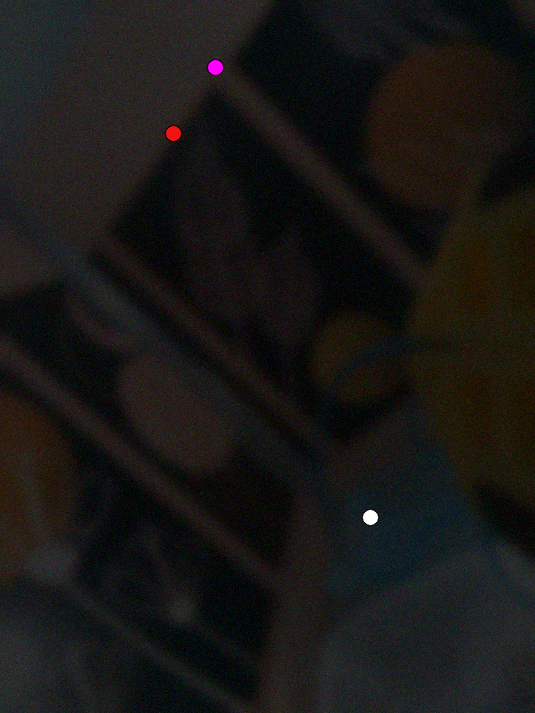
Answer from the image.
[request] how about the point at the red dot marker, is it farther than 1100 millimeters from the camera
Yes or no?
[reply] no
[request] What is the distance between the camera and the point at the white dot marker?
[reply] approximately 760 millimeters
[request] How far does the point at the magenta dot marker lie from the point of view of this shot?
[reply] approximately 677 millimeters
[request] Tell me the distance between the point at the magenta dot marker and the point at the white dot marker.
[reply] approximately 775 millimeters
